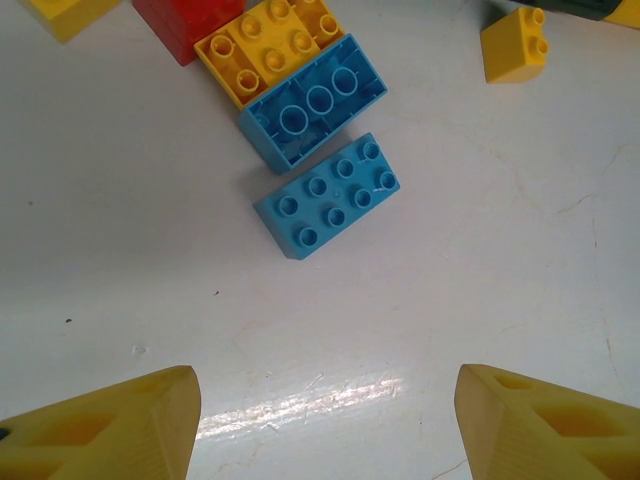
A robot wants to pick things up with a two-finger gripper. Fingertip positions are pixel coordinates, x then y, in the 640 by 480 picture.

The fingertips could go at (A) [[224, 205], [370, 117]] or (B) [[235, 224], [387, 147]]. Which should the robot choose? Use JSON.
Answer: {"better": "B", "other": "blocked"}

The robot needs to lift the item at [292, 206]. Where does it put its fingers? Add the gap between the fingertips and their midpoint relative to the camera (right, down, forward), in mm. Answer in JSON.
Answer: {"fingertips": [[258, 251], [381, 145]], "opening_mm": 85, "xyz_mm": [2, -22, 192]}

